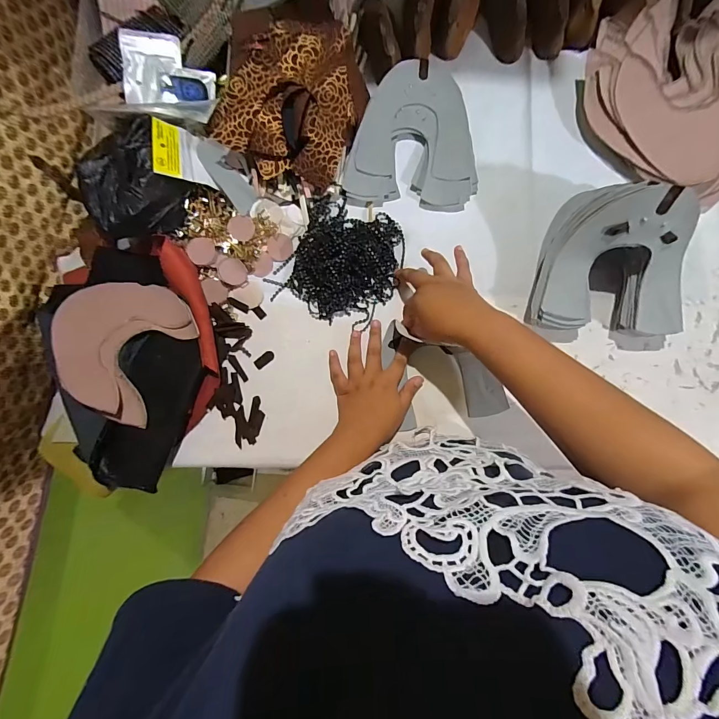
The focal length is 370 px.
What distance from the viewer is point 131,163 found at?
1.402 feet

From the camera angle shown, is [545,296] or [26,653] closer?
[545,296]

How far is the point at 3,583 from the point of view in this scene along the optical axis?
50.9 cm

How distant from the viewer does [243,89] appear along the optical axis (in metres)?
0.439

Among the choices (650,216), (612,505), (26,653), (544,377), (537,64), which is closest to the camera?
(612,505)

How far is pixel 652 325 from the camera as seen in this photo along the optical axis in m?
0.436

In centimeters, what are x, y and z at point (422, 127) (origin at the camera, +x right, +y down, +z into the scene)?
(8.6, -31.9, 50.7)

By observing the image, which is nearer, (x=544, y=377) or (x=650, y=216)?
(x=544, y=377)

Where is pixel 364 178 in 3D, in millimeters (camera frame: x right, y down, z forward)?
(7, -245, 501)

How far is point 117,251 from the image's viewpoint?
48.1 centimetres

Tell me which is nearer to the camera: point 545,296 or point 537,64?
point 545,296

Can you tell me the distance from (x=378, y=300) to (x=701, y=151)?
0.441m

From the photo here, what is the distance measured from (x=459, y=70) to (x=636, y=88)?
0.734 ft

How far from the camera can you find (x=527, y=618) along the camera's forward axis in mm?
148

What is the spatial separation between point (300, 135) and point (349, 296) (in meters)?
0.200

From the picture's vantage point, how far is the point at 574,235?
414 millimetres

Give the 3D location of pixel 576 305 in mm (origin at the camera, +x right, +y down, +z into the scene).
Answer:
(259, -64, 439)

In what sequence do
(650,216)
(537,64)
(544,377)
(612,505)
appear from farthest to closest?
(537,64) > (650,216) > (544,377) > (612,505)

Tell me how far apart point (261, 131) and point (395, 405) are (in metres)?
0.371

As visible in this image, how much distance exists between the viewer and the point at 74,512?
2.148 ft

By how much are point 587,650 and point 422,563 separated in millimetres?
65

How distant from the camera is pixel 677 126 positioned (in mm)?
456

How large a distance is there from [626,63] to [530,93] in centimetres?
11.0
